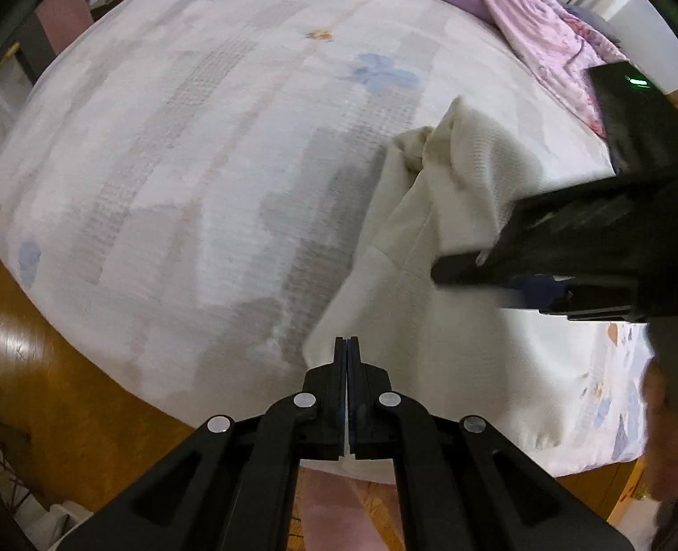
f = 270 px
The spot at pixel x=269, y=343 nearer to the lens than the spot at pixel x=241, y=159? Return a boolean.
True
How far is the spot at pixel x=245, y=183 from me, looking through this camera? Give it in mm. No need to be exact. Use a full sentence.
The estimated depth of the spot at pixel x=245, y=183 from the camera is 222 mm.
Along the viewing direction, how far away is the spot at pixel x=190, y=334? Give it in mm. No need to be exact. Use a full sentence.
Along the camera's viewing axis, the spot at pixel x=190, y=334 is 186 mm out.
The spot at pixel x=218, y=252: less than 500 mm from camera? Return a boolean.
True
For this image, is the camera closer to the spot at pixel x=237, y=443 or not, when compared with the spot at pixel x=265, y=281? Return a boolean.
True
